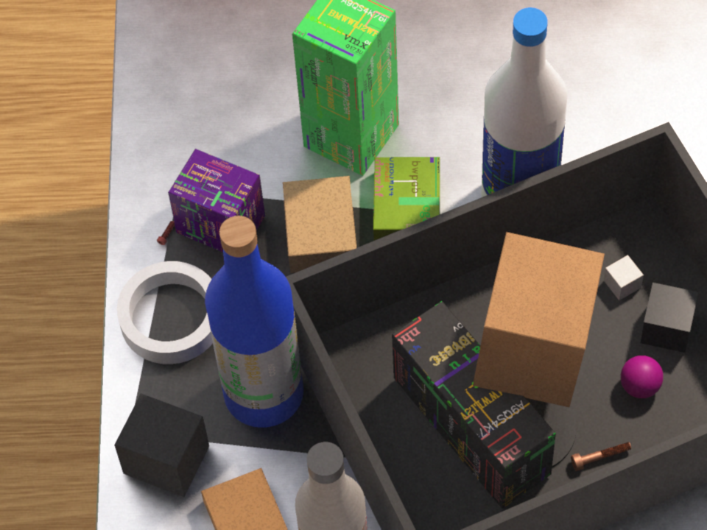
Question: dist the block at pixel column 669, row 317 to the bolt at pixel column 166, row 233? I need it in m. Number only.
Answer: 0.50

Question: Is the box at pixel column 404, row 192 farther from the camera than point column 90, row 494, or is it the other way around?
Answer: point column 90, row 494

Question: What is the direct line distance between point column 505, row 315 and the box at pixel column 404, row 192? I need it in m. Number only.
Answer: 0.29

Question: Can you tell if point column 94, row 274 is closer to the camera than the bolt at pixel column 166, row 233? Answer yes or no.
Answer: No.

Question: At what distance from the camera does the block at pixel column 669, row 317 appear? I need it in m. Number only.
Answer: 2.04

